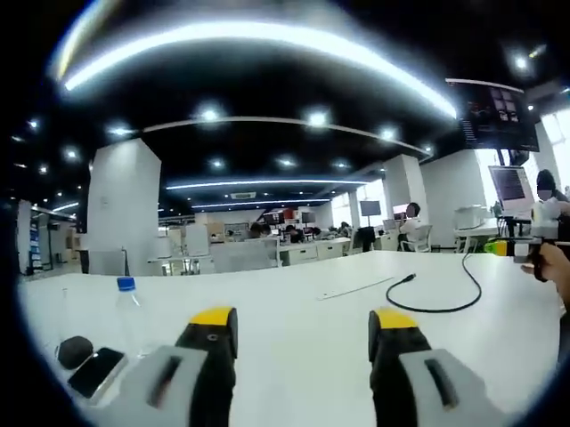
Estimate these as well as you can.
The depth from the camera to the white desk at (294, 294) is 57 centimetres.
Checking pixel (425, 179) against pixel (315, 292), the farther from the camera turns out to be pixel (425, 179).
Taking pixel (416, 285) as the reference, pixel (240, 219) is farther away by 491 centimetres.
